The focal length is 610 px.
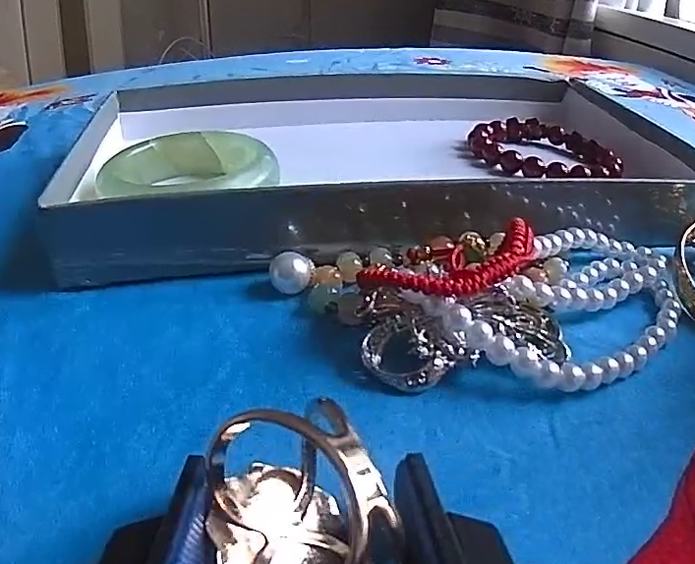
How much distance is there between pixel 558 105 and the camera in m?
0.376

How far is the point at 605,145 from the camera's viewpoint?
0.338 meters

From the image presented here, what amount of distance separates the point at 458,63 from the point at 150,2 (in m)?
0.834

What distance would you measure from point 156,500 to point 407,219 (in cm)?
12.6

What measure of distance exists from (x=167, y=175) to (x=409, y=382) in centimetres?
17.2

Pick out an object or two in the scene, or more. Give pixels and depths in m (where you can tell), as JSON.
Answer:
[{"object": "red knotted cord", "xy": [460, 283]}, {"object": "silver tray", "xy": [377, 233], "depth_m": 0.210}, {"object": "green jade bangle", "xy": [189, 161]}, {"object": "gold looped brooch", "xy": [303, 523], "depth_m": 0.101}, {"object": "red bead bracelet", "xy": [545, 148]}]

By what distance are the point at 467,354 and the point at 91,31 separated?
117.2 cm

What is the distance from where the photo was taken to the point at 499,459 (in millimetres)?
141

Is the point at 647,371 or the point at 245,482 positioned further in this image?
the point at 647,371

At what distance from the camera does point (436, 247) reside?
212 millimetres

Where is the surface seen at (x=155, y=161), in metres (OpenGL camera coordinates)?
(-0.088, 0.057, -0.268)

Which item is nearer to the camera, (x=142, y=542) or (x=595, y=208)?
(x=142, y=542)

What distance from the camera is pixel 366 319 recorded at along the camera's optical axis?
0.592ft

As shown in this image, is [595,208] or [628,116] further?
[628,116]

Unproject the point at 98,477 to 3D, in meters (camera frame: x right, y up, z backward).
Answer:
(-0.059, -0.046, -0.131)

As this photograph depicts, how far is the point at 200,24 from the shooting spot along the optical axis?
1123mm

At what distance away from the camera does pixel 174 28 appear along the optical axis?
45.13 inches

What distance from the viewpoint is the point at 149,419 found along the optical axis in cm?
14.9
